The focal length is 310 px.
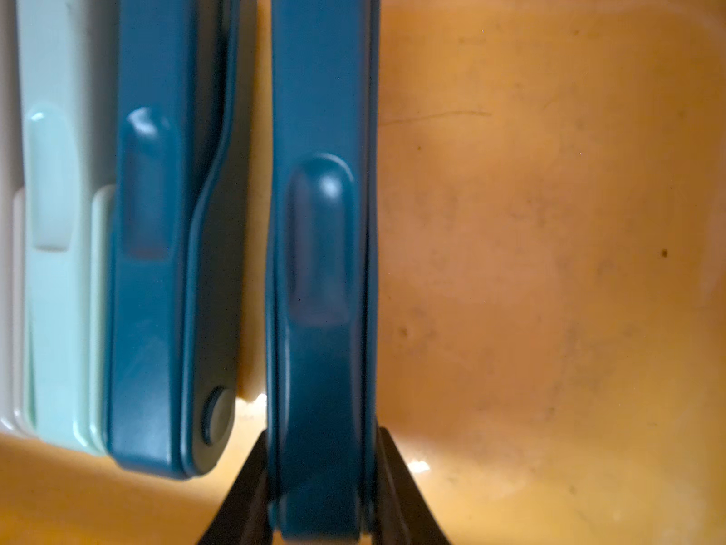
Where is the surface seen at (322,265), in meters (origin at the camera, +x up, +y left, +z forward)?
(0.002, 0.010, 0.075)

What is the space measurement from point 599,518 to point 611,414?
0.034 meters

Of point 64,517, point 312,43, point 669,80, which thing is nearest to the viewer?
point 312,43

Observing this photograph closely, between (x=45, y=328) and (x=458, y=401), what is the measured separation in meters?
0.131

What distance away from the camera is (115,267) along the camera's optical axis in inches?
2.96

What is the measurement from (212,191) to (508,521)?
142 millimetres

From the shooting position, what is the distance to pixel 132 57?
7.0 cm

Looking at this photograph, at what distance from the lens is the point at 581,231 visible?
0.340 feet

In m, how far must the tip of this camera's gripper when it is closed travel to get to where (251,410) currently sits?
0.037

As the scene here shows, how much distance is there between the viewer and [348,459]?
0.077m

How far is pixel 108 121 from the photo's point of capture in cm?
7.5

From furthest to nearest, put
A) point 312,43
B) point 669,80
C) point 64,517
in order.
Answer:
1. point 64,517
2. point 669,80
3. point 312,43

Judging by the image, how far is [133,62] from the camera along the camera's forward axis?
0.070m

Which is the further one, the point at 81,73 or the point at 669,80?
the point at 669,80

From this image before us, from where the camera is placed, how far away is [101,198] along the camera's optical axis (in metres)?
0.075

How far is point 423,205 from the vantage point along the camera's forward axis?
105mm

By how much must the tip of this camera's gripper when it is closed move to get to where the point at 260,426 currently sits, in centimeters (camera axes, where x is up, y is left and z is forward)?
(-0.4, 2.9, 1.7)

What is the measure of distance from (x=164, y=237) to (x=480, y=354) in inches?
4.06

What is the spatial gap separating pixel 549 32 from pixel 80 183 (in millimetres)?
141

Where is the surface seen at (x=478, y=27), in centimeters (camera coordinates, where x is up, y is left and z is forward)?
(7.1, -3.5, 9.9)

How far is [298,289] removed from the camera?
0.074m

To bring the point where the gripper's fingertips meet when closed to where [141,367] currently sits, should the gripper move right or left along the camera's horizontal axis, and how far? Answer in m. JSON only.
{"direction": "left", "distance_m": 0.050}

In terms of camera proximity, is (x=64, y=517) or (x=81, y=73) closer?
(x=81, y=73)

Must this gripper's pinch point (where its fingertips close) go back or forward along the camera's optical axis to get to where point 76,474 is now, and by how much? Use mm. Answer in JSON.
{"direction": "forward", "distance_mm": 26}

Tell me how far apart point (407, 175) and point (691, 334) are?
3.84 inches

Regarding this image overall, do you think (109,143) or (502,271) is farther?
(502,271)

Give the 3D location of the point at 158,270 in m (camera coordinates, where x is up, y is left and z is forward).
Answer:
(0.000, 0.053, 0.074)
